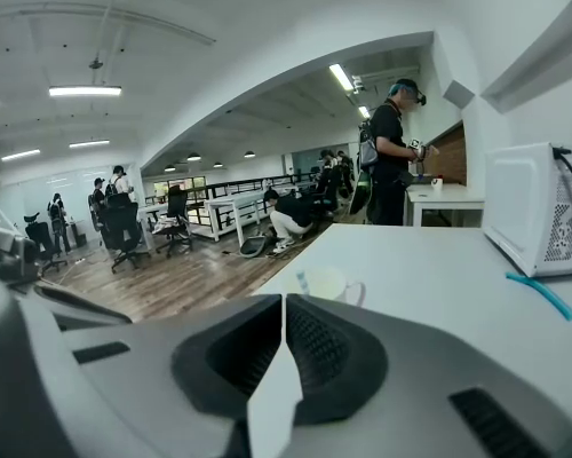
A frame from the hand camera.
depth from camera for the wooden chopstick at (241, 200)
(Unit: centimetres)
Not in frame.
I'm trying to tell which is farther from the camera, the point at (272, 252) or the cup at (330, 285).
The point at (272, 252).
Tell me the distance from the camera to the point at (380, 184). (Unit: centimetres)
123 centimeters.
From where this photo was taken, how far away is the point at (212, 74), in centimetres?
198 centimeters.
